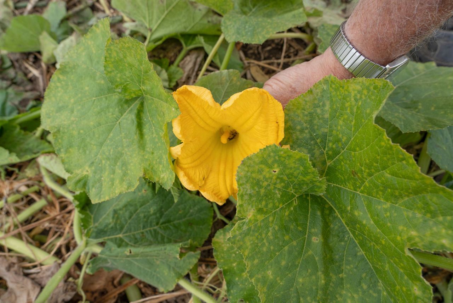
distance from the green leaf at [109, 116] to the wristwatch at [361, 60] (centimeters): 27.8
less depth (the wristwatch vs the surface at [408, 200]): surface at [408, 200]
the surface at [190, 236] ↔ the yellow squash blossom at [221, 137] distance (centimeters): 16.6
